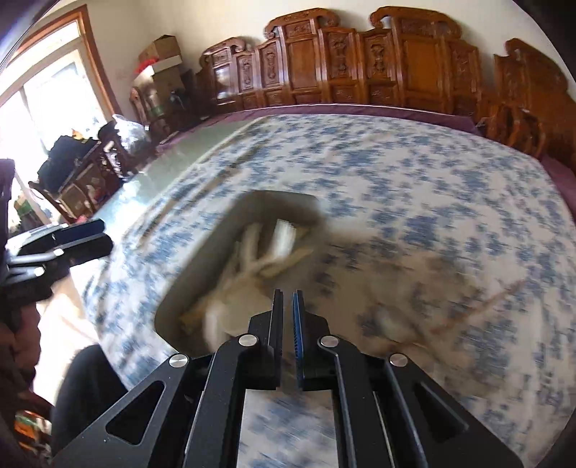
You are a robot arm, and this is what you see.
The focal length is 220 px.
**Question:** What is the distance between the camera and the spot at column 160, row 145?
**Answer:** 1370 mm

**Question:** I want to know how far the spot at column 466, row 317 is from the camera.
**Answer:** 161 mm

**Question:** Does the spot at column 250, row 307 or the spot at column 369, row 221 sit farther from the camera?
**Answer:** the spot at column 369, row 221

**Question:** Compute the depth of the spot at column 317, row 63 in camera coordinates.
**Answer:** 1002 mm

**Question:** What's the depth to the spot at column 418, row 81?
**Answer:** 779 mm

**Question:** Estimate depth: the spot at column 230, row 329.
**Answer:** 191 mm

